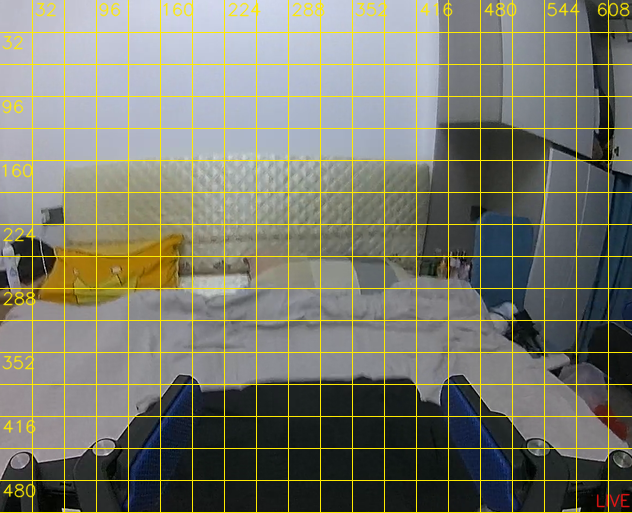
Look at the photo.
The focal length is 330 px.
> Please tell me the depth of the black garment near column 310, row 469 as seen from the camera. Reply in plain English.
Roughly 0.36 m.
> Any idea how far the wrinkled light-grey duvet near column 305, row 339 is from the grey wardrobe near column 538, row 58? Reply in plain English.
Just about 1.52 m.
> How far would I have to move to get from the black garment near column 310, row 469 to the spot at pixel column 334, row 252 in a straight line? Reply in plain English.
Straight line: 1.23 m.
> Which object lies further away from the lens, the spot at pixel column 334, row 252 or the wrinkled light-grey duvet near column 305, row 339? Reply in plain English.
The spot at pixel column 334, row 252 is more distant.
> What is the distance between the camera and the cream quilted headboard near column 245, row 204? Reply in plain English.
I'd estimate 1.44 m.
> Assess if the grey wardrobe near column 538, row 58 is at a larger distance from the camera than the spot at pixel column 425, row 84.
no
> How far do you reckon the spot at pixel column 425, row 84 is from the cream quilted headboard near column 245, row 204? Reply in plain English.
I get 1.11 m.
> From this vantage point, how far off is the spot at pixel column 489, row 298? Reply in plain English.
I'd say 1.33 m.
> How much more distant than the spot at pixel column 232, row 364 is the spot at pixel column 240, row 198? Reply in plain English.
Something like 0.63 m.
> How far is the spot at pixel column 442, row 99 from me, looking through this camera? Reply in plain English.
Close to 1.46 m.
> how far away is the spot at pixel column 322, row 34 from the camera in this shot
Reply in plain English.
I'd say 1.35 m.
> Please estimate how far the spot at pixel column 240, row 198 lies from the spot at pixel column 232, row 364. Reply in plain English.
approx 0.83 m
